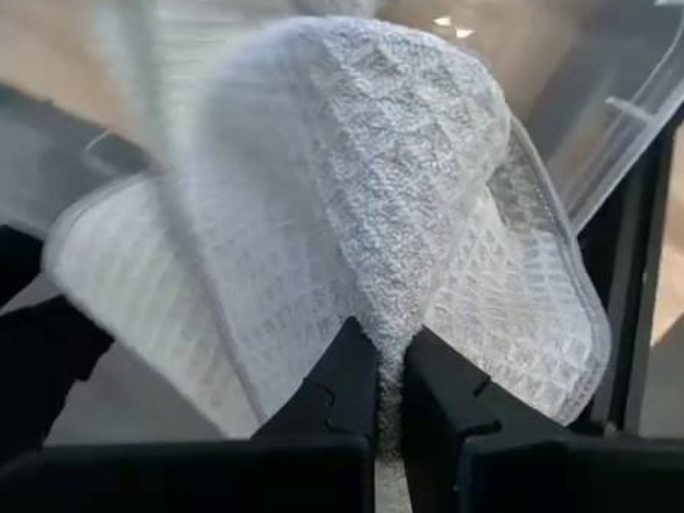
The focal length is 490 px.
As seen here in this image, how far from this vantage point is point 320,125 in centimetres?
11.4

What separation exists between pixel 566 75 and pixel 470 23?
0.217 feet

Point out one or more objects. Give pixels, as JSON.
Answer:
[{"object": "clear basket wall", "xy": [639, 73]}]

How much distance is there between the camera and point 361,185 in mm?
104

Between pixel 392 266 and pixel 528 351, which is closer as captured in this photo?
pixel 392 266

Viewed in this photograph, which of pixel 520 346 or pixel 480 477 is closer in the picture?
pixel 480 477

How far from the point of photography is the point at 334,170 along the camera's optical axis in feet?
0.357

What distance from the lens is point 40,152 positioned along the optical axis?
32.3 centimetres

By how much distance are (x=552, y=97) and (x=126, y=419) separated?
4.960 ft

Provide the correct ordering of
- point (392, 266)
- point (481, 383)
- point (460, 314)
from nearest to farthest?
point (481, 383) → point (392, 266) → point (460, 314)

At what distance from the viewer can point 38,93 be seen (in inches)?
12.13

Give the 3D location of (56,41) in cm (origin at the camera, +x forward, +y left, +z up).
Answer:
(29.4, 17.1, 12.9)

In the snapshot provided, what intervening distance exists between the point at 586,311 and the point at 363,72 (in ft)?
0.302

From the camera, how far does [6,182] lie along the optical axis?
32.1 cm

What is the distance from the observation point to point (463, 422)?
6.3cm

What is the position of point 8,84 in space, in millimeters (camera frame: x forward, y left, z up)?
(306, 209, 108)

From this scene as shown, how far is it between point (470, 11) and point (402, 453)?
0.269 m

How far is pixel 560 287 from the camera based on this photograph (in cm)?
14.2
